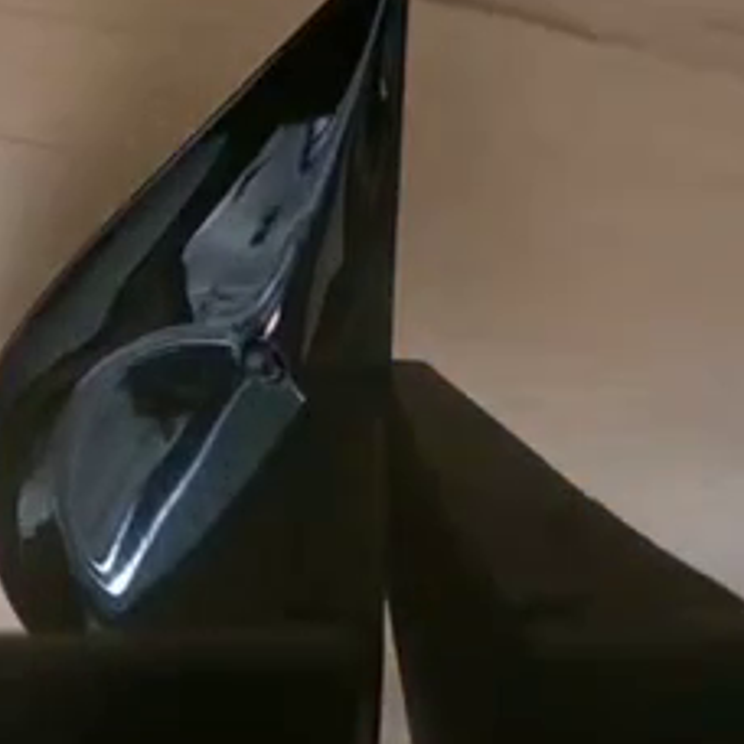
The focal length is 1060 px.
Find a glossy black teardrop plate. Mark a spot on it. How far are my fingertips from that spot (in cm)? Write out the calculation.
Where the fingertips would meet: at (377, 411), depth ≈ 10.9 cm
Glossy black teardrop plate: at (177, 412), depth ≈ 11.9 cm
Ahead = object depth - fingertip depth = 11.9 - 10.9 = 1.0 cm
Right of the fingertips ≈ -2.1 cm
Down from the fingertips ≈ 0.2 cm
Straight-line distance = sqrt(ahead^2 + right^2 + down^2) = sqrt(1.0^2 + (-2.1)^2 + 0.2^2) = 2.3 cm
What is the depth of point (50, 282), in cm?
12.6
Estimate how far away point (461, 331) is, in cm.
15.1
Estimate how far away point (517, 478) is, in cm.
7.8
